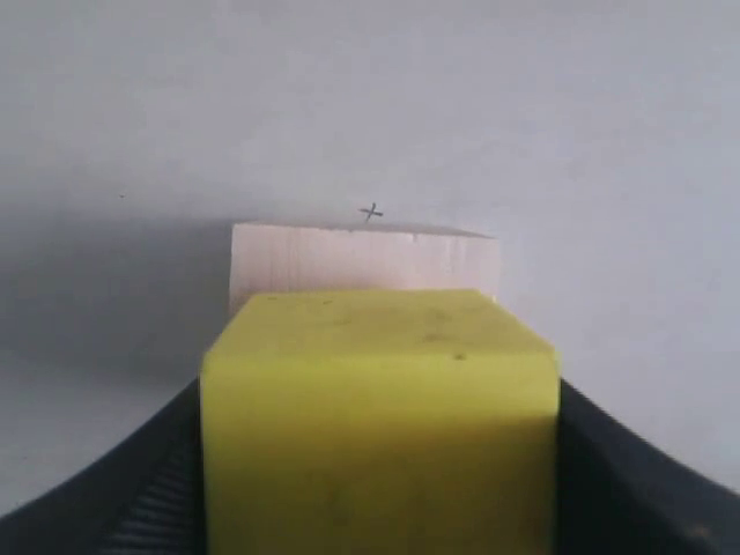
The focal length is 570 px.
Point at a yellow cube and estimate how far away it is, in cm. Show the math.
Position in the image: (378, 421)
Edge pixels: (202, 422), (555, 422)
Size in pixels = 555 - 202 = 353 px
Physical size ≈ 5.5 cm
Distance from the camera = focal length * physical size / size in pixels = 570 * 5.5 / 353 = 8.9 cm
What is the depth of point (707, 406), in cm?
25.2
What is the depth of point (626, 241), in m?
0.246
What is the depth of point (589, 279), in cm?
24.7
